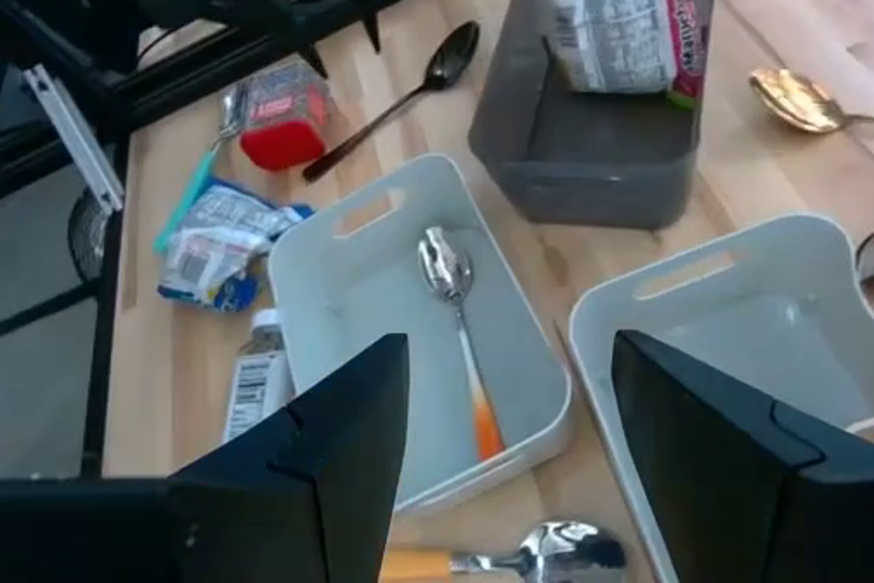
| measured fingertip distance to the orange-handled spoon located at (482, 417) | 10.0in. |
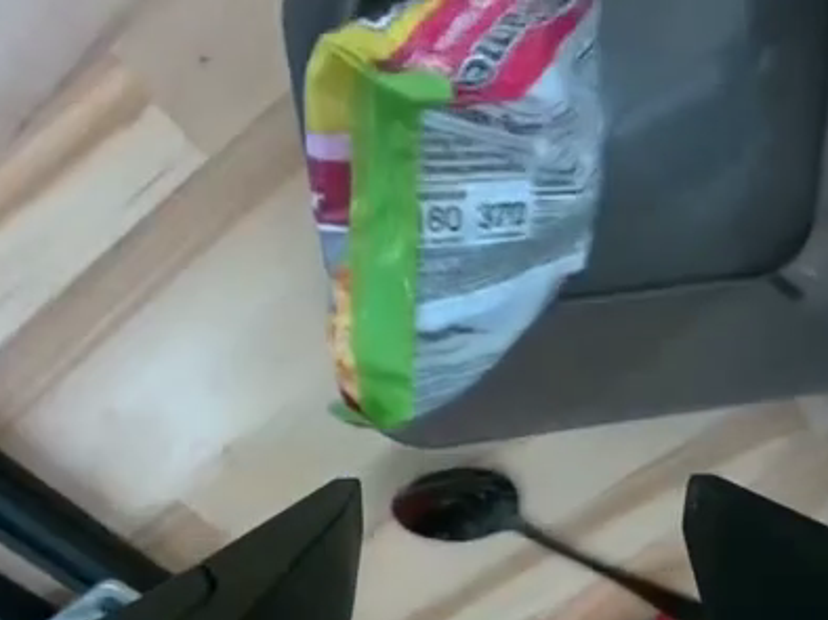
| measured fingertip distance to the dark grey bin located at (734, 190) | 8.1in. |
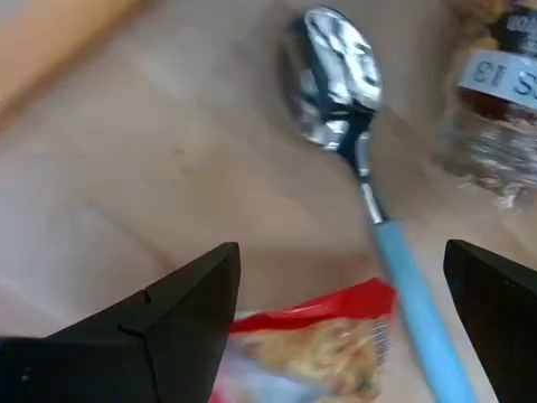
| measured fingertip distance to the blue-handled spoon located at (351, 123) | 1.7in. |
